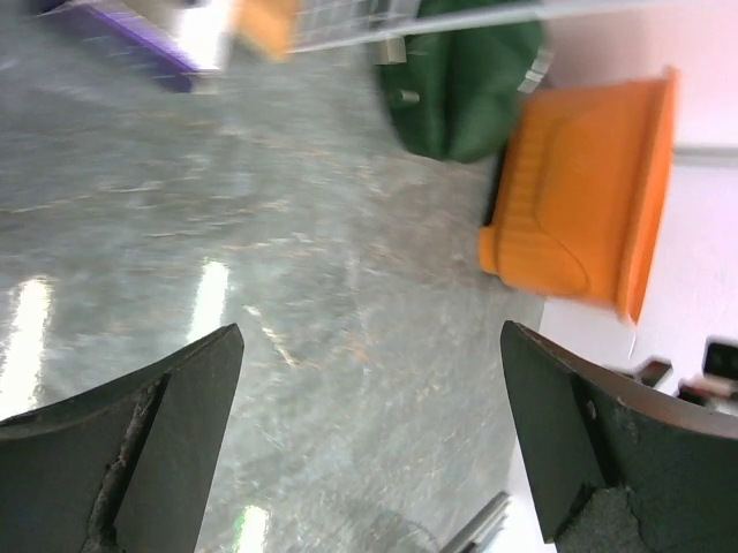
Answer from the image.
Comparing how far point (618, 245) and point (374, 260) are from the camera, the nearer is point (374, 260).
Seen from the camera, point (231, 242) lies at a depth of 25 centimetres.
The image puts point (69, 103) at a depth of 17 centimetres.
